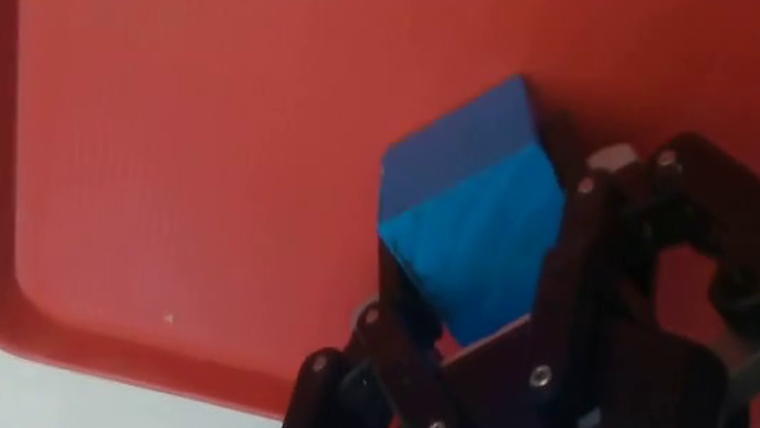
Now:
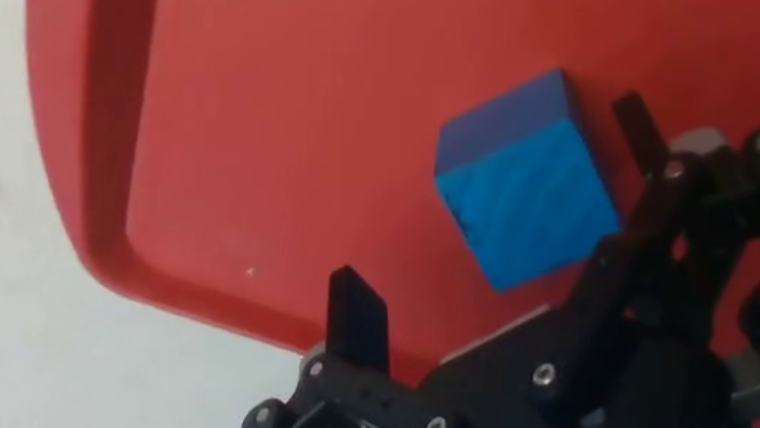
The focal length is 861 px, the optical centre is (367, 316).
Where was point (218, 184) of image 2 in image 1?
[119, 221]
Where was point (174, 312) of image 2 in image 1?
[84, 371]
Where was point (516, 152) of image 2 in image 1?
[470, 180]
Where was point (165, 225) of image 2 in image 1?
[63, 272]
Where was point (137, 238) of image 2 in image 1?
[31, 288]
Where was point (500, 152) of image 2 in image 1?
[450, 181]
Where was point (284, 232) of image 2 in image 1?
[206, 273]
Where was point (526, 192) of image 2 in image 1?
[486, 227]
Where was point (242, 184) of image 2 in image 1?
[148, 220]
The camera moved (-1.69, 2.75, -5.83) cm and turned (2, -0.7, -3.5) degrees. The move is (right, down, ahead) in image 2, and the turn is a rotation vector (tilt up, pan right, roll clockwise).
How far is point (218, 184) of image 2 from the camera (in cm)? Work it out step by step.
In image 1: (119, 221)
Lens distortion: small
With the camera's turn undone = (119, 221) rotated by (-2, 0.7, 3.5) degrees = (136, 237)
Parallax in x = 136 - 218 = -82 px
Pixels from centre = 136 - 367 = -231 px
Depth = (focal length × move right - pixels from centre × move ahead) / parallax = (861 × (-1.69) - (-231) × (-5.83)) / (-82) = (-1455.09 - 1346.73) / (-82) = -2801.82 / (-82) = 34.2 cm
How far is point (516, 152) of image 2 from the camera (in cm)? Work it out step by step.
In image 1: (470, 180)
Lens distortion: small
With the camera's turn undone = (470, 180) rotated by (-2, 0.7, 3.5) degrees = (487, 217)
Parallax in y = 217 - 152 = 65 px
Pixels from centre = 217 - 316 = -99 px
Depth = (focal length × move down - pixels from centre × move ahead) / parallax = (861 × 2.75 - (-99) × (-5.83)) / 65 = (2367.75 - 577.17) / 65 = 1790.58 / 65 = 27.5 cm
